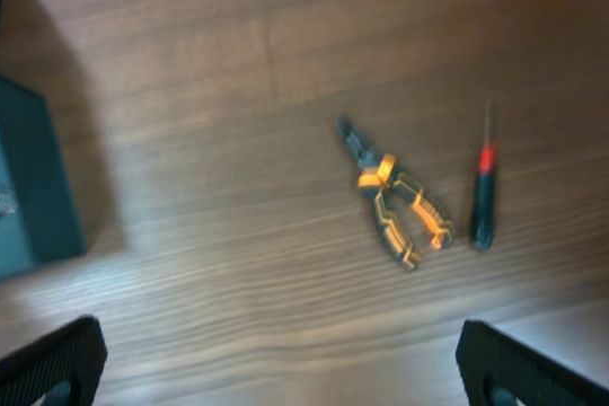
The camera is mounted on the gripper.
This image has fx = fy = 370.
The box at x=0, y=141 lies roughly 33.1 cm from the fingertips.
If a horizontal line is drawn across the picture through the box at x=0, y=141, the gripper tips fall below it.
